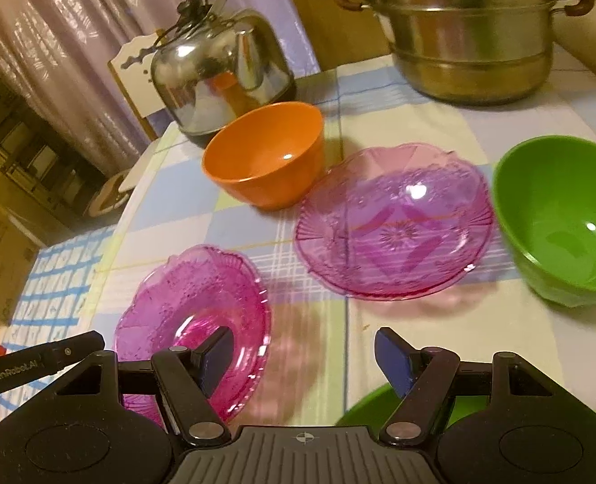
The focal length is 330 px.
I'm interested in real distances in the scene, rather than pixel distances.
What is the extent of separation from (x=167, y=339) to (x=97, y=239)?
97.1 cm

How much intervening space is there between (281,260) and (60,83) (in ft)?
6.391

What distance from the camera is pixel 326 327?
0.918 ft

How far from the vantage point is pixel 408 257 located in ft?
0.949

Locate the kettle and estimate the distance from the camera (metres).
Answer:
[220,71], 0.435 metres

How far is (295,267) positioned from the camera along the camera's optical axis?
332 mm

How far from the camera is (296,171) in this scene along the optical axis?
0.332 metres

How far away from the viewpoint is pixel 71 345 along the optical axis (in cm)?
17.3

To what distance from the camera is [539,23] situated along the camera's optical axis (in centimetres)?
25.9

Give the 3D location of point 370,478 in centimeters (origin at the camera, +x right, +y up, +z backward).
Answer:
(1.2, -3.8, -4.3)

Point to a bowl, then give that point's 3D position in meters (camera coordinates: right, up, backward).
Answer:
[266,157], at (-0.042, 0.111, -0.432)

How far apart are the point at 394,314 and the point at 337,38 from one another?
525 millimetres

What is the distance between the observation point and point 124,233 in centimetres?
49.0

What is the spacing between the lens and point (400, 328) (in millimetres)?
254

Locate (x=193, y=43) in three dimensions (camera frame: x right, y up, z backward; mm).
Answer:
(-153, 292, -415)

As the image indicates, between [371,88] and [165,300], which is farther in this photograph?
[371,88]

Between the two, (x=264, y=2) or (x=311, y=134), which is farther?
(x=264, y=2)

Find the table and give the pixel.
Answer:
(507, 324)

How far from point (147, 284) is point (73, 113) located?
193.4cm
